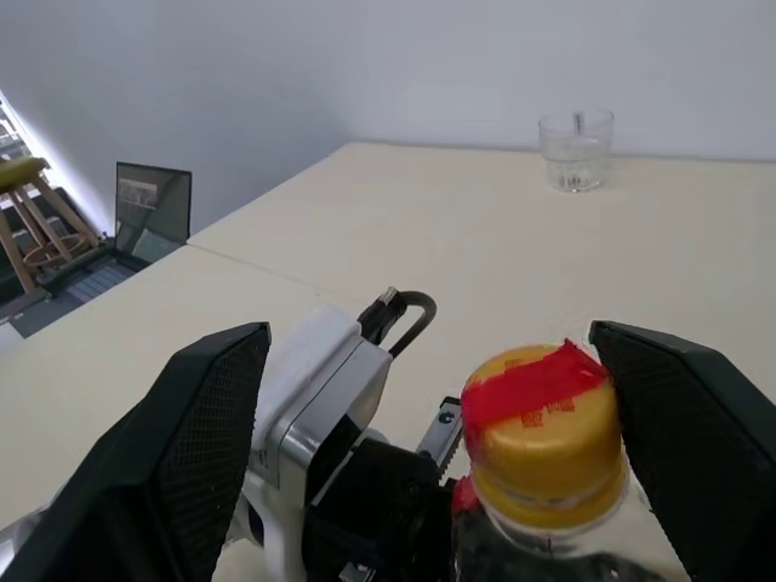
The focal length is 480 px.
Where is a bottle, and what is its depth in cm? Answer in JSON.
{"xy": [551, 508], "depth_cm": 9.1}
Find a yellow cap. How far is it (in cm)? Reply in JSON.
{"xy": [551, 467], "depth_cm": 8.6}
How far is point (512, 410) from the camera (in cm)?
9.2
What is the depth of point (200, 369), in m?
0.07
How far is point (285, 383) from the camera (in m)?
0.13
